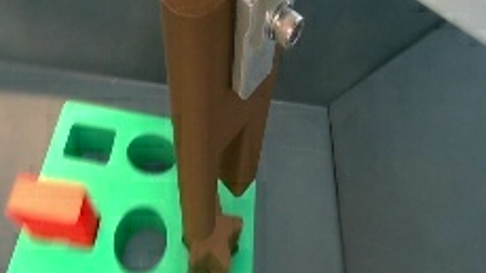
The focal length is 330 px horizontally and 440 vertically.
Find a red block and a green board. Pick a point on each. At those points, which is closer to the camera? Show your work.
Red block: at (47, 208), depth: about 28.1 cm
Green board: at (123, 161), depth: about 36.0 cm
Compare the depths: 28.1 < 36.0
Closer: red block
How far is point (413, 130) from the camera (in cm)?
36.3
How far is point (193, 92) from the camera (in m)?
0.141
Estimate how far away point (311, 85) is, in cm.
45.2
